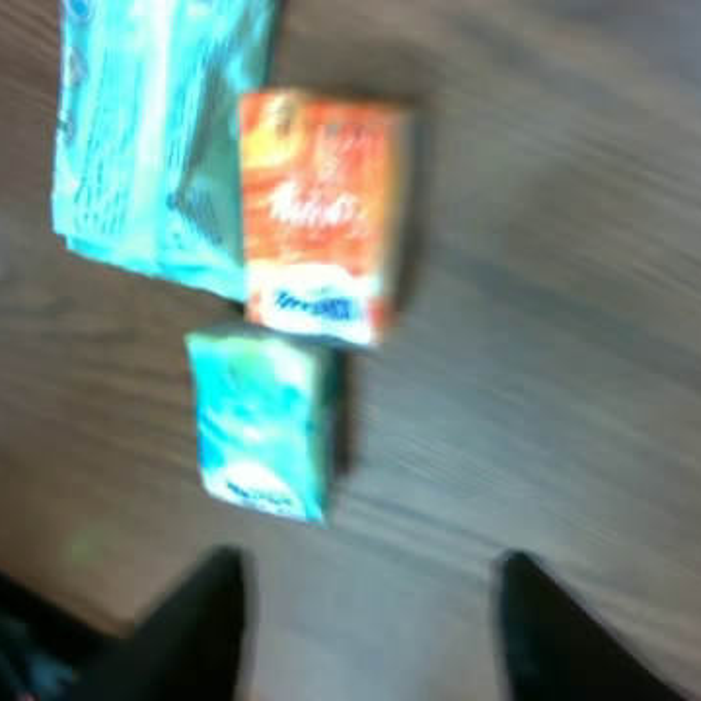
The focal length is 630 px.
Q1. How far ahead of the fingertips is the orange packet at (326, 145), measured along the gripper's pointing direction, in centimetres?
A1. 12.0 centimetres ahead.

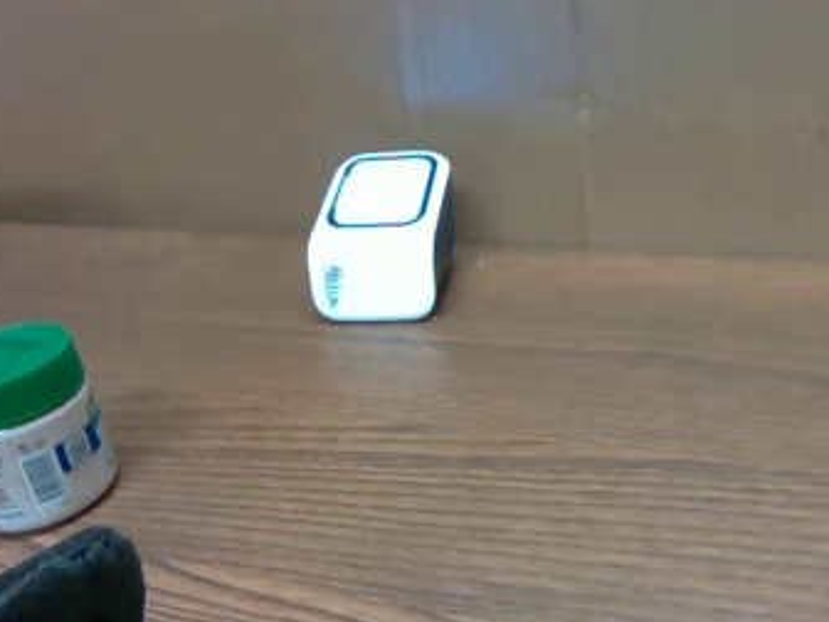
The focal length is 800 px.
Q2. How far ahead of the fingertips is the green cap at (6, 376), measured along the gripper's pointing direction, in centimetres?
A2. 24.2 centimetres ahead.

